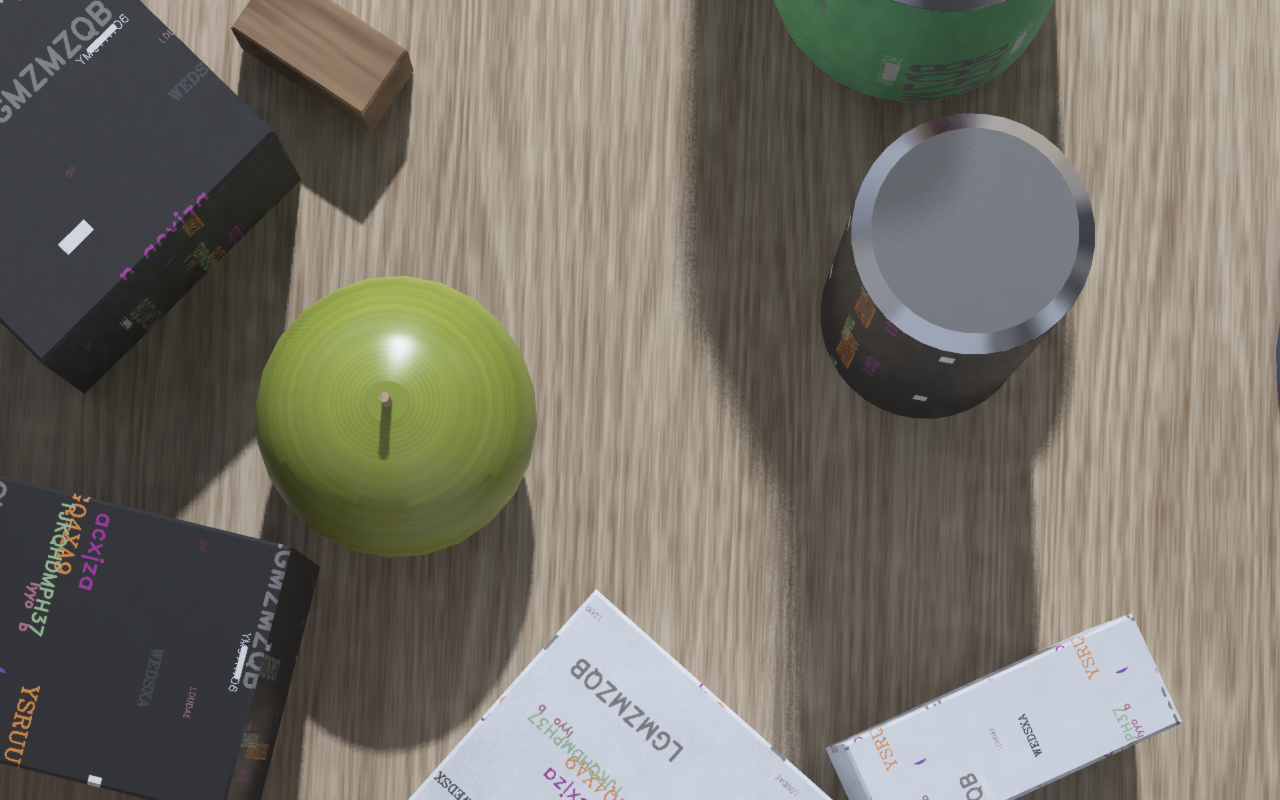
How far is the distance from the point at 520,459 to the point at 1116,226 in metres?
0.169

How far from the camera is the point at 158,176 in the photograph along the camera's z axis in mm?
794

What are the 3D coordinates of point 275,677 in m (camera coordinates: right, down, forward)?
(-0.088, 0.067, 0.807)

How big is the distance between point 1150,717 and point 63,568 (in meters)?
0.253

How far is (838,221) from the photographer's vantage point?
0.857 m

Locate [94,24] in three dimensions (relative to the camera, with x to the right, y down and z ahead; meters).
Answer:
(-0.130, -0.090, 0.798)

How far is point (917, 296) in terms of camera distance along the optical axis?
2.359 ft

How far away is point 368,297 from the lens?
0.802 metres

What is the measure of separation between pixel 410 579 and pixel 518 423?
65mm

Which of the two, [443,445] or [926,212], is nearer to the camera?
[926,212]

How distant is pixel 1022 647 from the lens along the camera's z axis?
84.4cm

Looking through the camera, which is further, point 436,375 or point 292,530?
point 292,530

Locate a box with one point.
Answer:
(1016, 724)

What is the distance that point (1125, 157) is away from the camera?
859 millimetres

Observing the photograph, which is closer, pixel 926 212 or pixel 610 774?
pixel 610 774

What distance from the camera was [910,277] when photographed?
0.720 metres

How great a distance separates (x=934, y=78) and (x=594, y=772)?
0.253 meters

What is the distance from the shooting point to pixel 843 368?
83.3 centimetres
